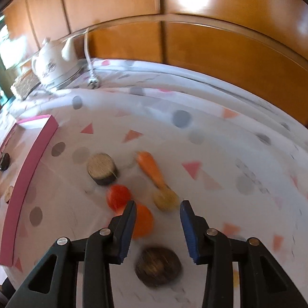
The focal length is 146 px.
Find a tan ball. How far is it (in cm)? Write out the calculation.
Position in the image: (166, 200)
Opposite edges: (154, 204), (177, 195)
Apparent span = sqrt((177 - 154)**2 + (204 - 195)**2) = 25 px
Actual span ~ 2.7 cm
Depth = focal length * actual span / apparent span = 146 * 2.7 / 25 = 15.8 cm
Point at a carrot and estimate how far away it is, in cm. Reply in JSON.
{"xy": [150, 169], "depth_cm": 17.8}
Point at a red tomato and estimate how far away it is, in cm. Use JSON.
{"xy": [118, 196], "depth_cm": 15.4}
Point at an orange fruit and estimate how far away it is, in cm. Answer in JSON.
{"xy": [143, 223], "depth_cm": 13.1}
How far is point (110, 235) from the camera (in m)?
0.072
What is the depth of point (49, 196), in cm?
17.1
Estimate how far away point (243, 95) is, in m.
0.243
